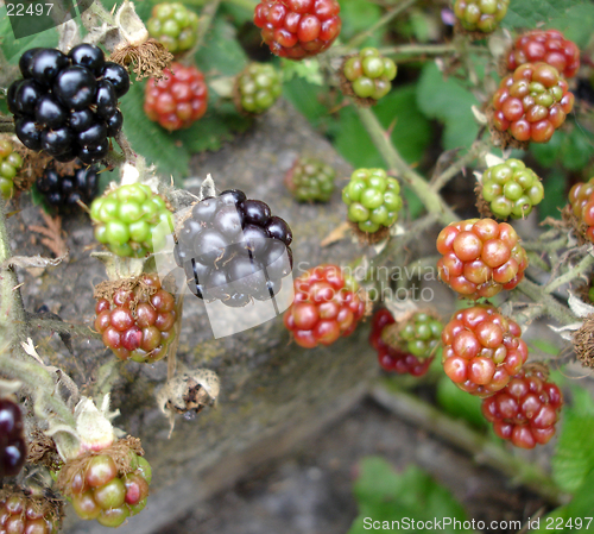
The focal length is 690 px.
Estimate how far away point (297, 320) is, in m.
0.12
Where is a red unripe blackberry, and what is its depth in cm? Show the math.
Position in the image: (480, 257)
Endpoints: (437, 250), (526, 265)
Size in the image = √((526 − 437)² + (265 − 250)²) = 90 px
Actual size ≈ 1.5 cm
Depth = focal length × actual size ÷ size in the image = 690 × 1.5 ÷ 90 = 11.5 cm
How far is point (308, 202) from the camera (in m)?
0.16
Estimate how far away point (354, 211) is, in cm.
13.0
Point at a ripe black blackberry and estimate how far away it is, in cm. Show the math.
Position in the image: (68, 102)
Endpoints: (46, 49), (92, 163)
Size in the image = √((92 − 46)² + (163 − 49)²) = 123 px
Actual size ≈ 1.9 cm
Depth = focal length × actual size ÷ size in the image = 690 × 1.9 ÷ 123 = 10.7 cm
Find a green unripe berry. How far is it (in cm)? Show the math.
Position in the image: (372, 199)
Endpoints: (364, 169), (379, 228)
Size in the image = √((379 − 364)² + (228 − 169)²) = 61 px
Actual size ≈ 1.2 cm
Depth = focal length × actual size ÷ size in the image = 690 × 1.2 ÷ 61 = 13.6 cm
